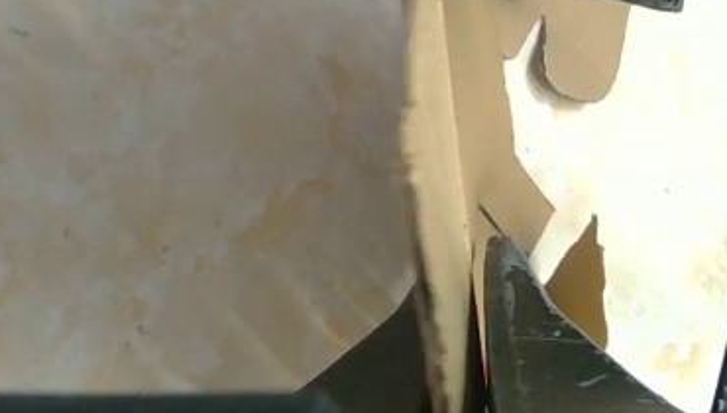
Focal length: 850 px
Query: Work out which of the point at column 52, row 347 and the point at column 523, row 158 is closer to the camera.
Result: The point at column 52, row 347.
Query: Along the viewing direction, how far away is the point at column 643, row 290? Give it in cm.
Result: 45.5 centimeters.
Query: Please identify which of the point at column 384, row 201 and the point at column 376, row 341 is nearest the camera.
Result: The point at column 376, row 341.
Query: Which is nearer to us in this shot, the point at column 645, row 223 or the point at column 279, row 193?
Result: The point at column 279, row 193.
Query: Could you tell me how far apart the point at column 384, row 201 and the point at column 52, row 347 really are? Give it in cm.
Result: 14.5 centimeters.
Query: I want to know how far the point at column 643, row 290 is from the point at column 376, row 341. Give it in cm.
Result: 38.6 centimeters.
